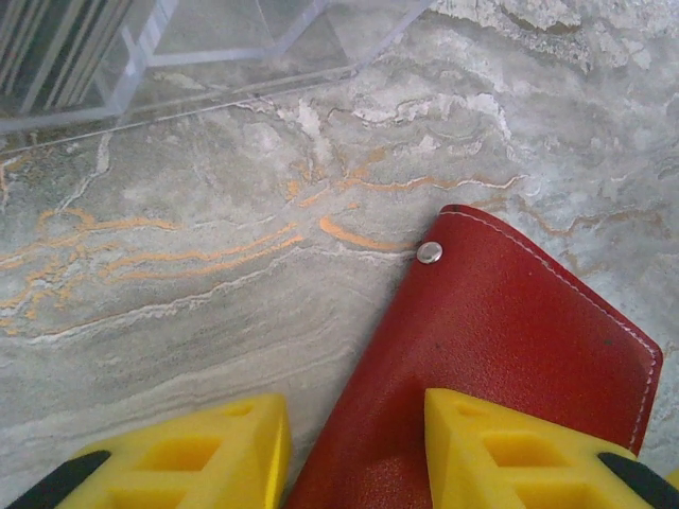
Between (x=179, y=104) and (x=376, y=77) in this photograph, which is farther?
(x=376, y=77)

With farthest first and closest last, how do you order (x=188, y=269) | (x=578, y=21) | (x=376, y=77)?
(x=578, y=21) > (x=376, y=77) > (x=188, y=269)

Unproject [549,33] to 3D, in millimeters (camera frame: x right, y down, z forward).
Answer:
(74, -81, 150)

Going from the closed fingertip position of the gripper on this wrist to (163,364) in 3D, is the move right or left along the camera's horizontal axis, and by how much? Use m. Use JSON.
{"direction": "left", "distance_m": 0.039}

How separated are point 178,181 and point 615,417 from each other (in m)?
0.125

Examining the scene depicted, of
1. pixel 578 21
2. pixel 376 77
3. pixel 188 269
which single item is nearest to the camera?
pixel 188 269

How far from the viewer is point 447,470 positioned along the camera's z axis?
71 mm

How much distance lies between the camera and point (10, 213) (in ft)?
0.263

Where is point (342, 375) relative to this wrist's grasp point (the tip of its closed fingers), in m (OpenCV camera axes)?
(-0.002, -0.006, 0.008)

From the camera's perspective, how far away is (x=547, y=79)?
146 mm

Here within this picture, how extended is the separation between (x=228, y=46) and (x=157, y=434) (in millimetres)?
88

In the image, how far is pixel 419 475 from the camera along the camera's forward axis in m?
0.093

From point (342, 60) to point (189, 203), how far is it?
5.8 cm

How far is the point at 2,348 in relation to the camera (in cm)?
7.7

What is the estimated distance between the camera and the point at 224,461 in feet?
0.199

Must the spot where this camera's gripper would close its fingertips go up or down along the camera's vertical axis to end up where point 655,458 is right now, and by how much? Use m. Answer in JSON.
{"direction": "down", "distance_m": 0.033}

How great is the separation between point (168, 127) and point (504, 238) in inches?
3.44

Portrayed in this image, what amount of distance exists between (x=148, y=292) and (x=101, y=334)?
12mm

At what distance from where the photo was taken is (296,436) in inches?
3.73

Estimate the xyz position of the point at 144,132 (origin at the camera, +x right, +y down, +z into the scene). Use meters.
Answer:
(-0.044, -0.027, 0.092)

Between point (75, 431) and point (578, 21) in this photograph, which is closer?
point (75, 431)

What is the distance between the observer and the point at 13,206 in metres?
0.081

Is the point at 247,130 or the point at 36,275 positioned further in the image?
the point at 247,130

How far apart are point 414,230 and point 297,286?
3.7 centimetres

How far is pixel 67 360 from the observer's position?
0.263 feet

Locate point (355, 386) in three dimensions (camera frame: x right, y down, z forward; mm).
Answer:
(3, 30, 96)

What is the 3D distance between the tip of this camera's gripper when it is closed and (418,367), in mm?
18
